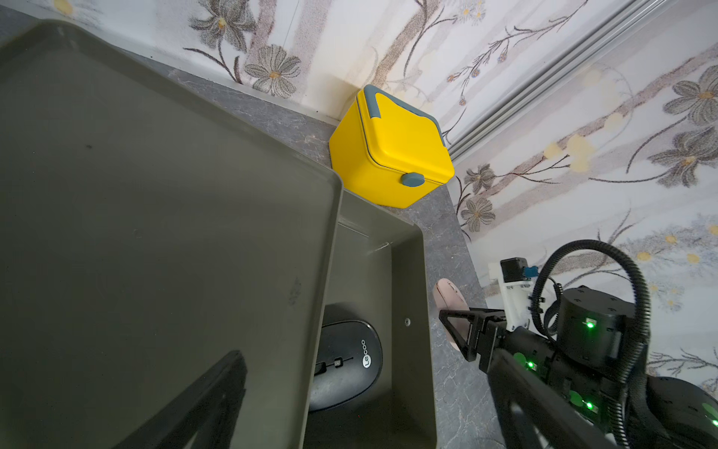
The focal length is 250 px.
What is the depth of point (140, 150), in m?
0.150
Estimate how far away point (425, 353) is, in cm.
23.8
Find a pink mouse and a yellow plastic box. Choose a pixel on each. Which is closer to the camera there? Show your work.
Pink mouse: at (450, 300), depth ≈ 59.9 cm
Yellow plastic box: at (390, 155), depth ≈ 41.7 cm
Comparison: 41.7 < 59.9
Answer: yellow plastic box
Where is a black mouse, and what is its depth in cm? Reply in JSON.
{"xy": [347, 368], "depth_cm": 20.3}
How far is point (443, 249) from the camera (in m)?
0.664
